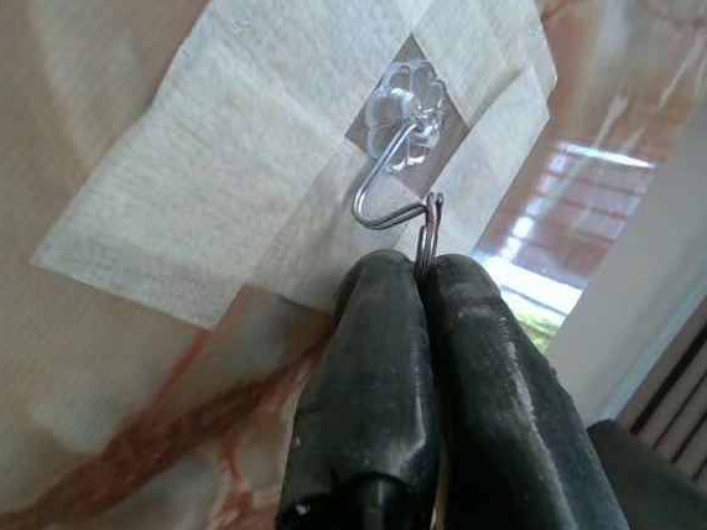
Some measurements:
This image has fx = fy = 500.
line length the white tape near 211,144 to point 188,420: 5.5 cm
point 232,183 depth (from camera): 8.2 cm
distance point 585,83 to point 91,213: 15.3 cm
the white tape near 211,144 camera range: 7.7 cm
